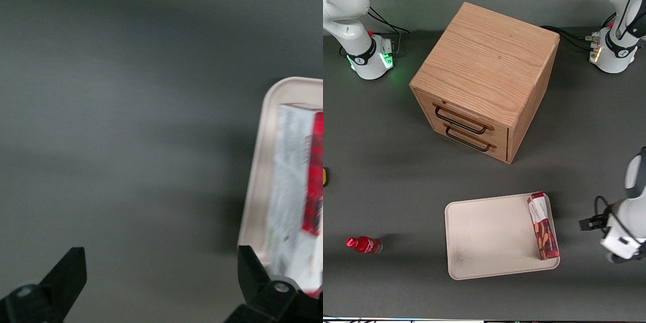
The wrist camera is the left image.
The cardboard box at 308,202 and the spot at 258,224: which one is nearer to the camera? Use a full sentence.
Between the spot at 258,224 and the cardboard box at 308,202, the nearer to the camera turns out to be the cardboard box at 308,202.

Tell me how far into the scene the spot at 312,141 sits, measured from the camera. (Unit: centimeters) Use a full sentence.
The z-distance from the camera to the spot at 312,141 is 23.1 cm.

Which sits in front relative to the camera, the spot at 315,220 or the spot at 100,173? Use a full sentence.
From the camera's viewpoint, the closer of the spot at 315,220 and the spot at 100,173 is the spot at 315,220.

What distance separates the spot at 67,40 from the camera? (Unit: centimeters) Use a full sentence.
The camera sees the spot at 67,40 at a depth of 31.7 cm.

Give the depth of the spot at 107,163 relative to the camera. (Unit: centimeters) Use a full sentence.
The estimated depth of the spot at 107,163 from the camera is 35.5 cm.

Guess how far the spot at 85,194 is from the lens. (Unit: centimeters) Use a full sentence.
The spot at 85,194 has a depth from the camera of 37.0 cm.

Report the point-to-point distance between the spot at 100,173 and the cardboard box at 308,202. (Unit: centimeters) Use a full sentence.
Measured in 3D, the distance from the spot at 100,173 to the cardboard box at 308,202 is 25.5 cm.

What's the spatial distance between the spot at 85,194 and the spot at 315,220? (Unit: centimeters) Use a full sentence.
Taking depth into account, the spot at 85,194 and the spot at 315,220 are 28.5 cm apart.

